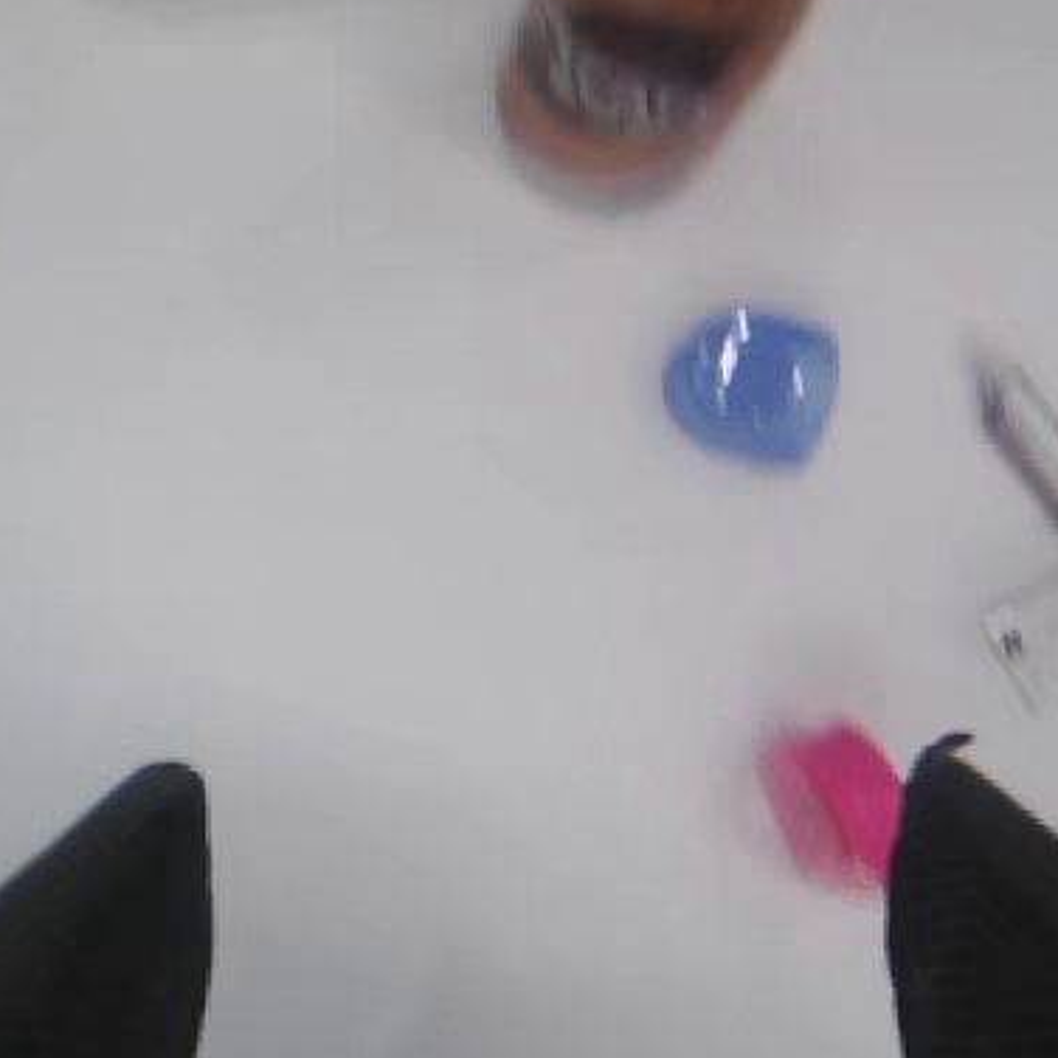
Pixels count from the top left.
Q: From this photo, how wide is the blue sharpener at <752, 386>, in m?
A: 0.041
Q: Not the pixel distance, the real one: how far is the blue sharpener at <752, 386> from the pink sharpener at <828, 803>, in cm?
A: 9.7
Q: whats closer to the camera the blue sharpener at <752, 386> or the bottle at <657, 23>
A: bottle
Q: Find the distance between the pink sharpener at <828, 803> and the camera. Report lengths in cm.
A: 29.0
